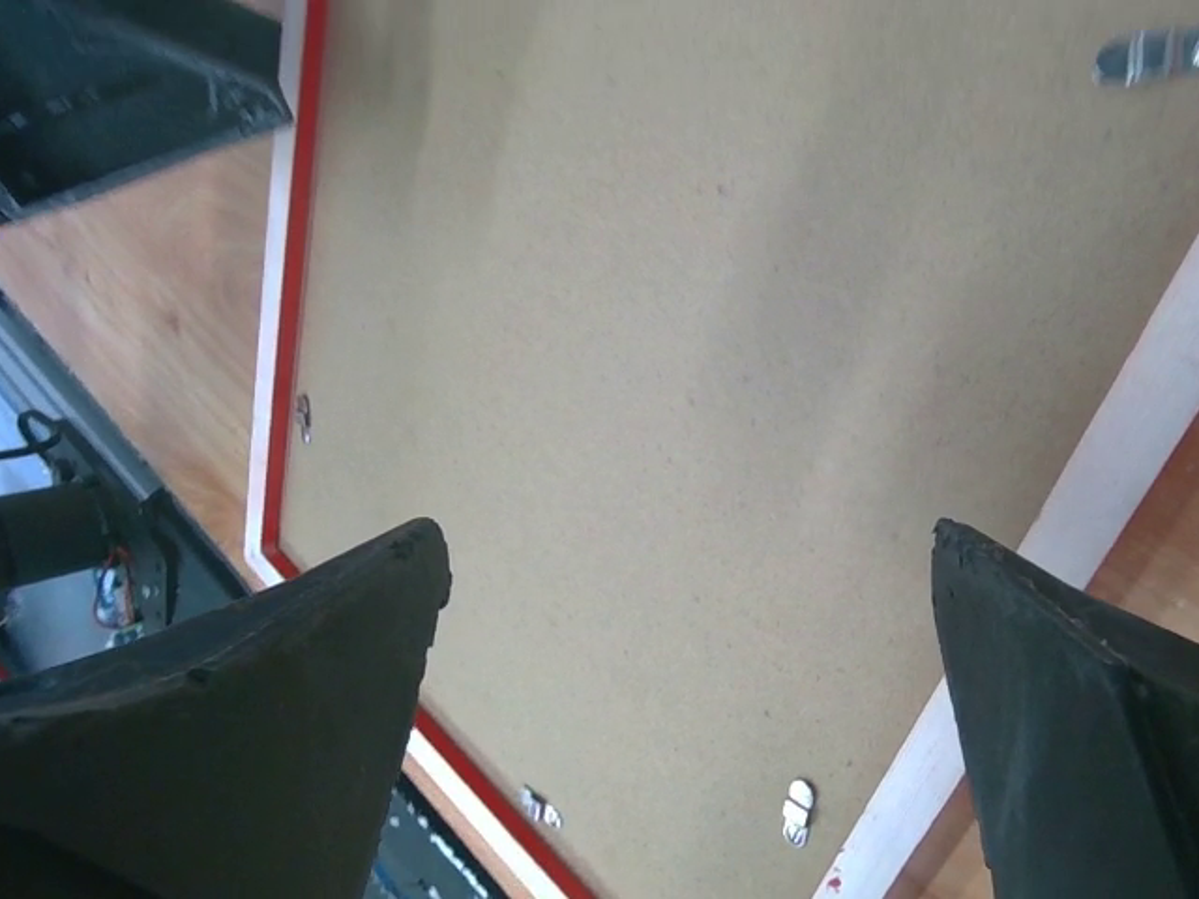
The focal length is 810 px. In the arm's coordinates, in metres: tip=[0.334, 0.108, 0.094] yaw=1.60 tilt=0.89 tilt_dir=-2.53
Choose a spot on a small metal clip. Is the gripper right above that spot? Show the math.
Small metal clip: at (1158, 55)
Going straight down, the gripper lands at: (856, 470)
Error right in the image: about 0.065 m
Error up in the image: about 0.090 m
Image right, in the arm's axes = (cos(yaw), sin(yaw)) = (cos(1.60), sin(1.60)) = (-0.029, 1.000)
Image up, in the arm's axes = (-sin(yaw), cos(yaw)) = (-1.000, -0.029)
Move = error right * image right + error up * image up = 0.065 * (-0.029, 1.000) + 0.090 * (-1.000, -0.029) = (-0.092, 0.062) m
Goal = tip + move = (0.334, 0.108) + (-0.092, 0.062) = (0.242, 0.170) m
Distance to move = sqrt((-0.092)^2 + 0.062^2) = 0.111 m
Lined up (within 0.02 m)? 0.111 >= 0.02, so no
